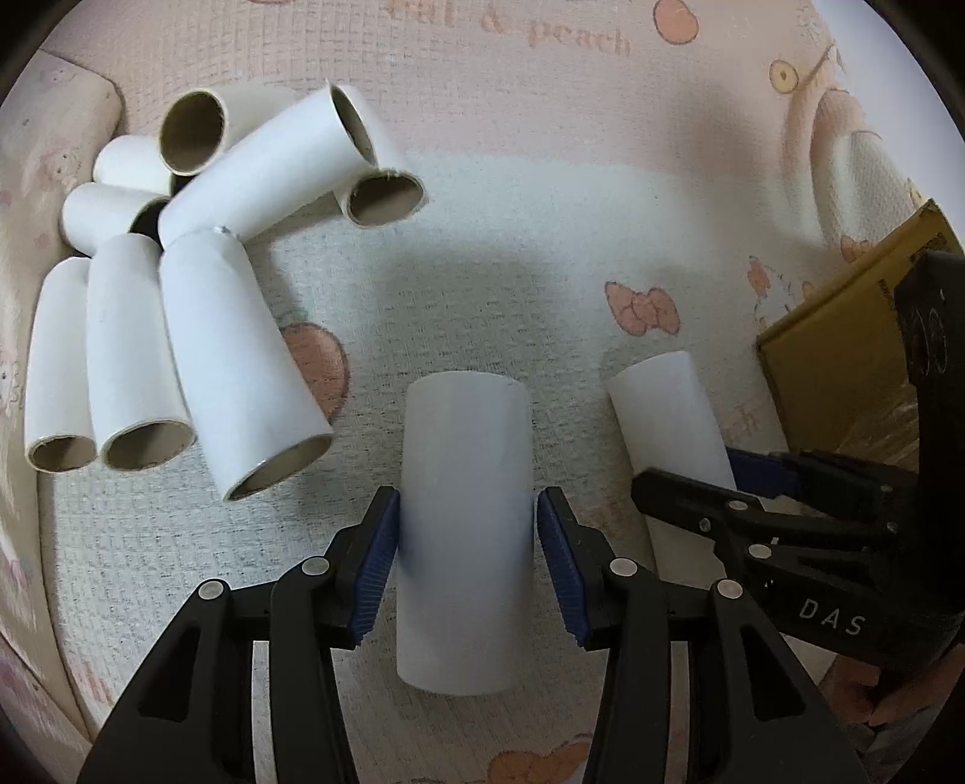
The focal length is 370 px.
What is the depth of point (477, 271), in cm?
17.4
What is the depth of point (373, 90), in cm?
18.0
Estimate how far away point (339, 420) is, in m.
0.150
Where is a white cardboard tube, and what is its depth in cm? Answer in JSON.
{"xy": [464, 575], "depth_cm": 9.5}
